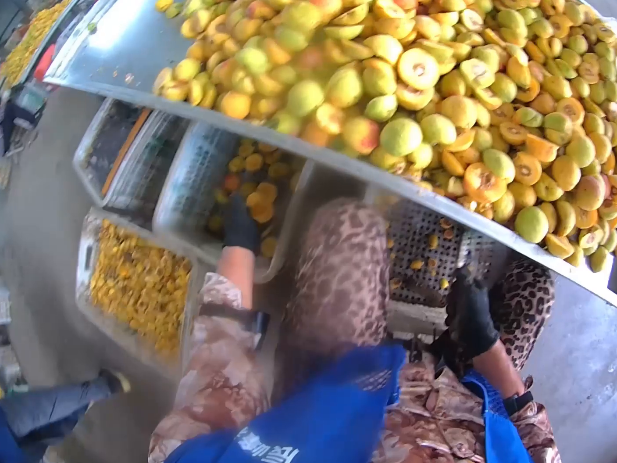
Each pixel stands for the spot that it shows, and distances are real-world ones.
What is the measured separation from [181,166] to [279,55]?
39.8 cm

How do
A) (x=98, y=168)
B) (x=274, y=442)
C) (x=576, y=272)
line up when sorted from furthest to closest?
(x=98, y=168) > (x=576, y=272) > (x=274, y=442)

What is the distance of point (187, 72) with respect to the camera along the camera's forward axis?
444mm

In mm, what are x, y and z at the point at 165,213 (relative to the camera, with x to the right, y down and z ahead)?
(-372, -42, 627)

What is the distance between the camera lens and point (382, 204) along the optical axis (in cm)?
78.3

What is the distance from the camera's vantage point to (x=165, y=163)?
90.3 cm

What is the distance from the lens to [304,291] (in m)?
0.401

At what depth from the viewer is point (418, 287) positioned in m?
0.759

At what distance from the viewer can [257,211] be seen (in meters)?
0.553

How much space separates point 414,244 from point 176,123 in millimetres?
873

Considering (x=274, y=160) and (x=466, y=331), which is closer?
(x=466, y=331)

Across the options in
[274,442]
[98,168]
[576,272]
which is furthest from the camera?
[98,168]

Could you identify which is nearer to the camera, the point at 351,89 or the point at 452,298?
the point at 351,89

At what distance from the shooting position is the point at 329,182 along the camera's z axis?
2.345 feet

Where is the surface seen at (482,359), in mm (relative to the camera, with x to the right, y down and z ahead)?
(269, 206, 323)

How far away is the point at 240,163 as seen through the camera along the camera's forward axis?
838mm

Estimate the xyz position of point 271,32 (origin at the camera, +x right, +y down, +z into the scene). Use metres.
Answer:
(-0.070, -0.331, 0.358)

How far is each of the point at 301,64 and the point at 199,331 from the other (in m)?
0.442

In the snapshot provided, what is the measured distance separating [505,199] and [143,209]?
1.087m

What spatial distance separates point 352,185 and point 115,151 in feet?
2.595

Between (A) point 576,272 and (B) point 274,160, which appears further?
(B) point 274,160

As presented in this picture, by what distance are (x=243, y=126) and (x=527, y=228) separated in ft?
1.582

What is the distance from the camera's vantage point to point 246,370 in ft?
0.828
